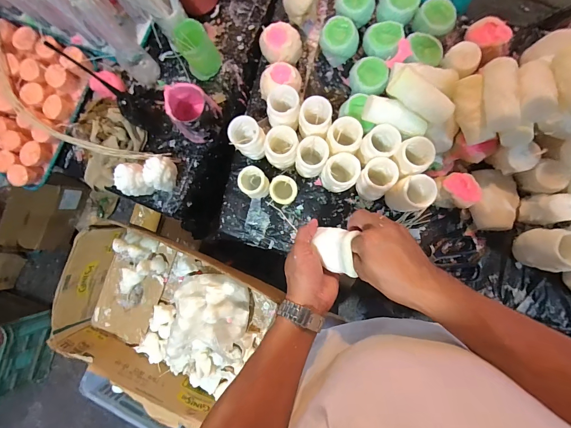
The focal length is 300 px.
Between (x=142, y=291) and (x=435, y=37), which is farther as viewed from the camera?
(x=142, y=291)

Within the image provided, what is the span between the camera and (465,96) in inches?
21.39

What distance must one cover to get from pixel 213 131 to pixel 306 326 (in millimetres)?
470

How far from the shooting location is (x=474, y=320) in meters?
0.316

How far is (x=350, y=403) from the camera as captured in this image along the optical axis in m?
0.297

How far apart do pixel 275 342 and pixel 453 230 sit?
0.457m

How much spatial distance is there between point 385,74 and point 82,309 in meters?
0.927

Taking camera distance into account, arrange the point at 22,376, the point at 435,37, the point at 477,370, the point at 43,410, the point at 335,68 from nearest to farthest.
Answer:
the point at 477,370 < the point at 435,37 < the point at 335,68 < the point at 22,376 < the point at 43,410

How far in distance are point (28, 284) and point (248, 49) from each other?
175.8 cm

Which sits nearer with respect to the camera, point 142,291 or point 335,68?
point 335,68

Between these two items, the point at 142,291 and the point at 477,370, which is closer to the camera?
the point at 477,370

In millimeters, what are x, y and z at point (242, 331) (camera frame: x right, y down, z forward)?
(-104, 286, 736)

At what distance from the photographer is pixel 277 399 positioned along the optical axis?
375mm

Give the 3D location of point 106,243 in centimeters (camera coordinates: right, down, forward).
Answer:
(-47.2, 7.9, 79.9)

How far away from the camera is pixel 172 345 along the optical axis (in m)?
0.721

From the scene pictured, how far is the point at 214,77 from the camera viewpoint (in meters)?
0.718

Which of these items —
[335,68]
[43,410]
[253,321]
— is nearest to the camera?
[335,68]

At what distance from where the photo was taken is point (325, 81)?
689mm

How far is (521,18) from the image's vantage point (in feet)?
4.115

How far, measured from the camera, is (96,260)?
0.789 meters

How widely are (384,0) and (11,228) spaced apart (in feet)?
5.030

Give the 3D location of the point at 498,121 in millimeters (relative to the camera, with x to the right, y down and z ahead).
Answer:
(356, -154, 506)

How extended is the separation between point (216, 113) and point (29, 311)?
1.806 m
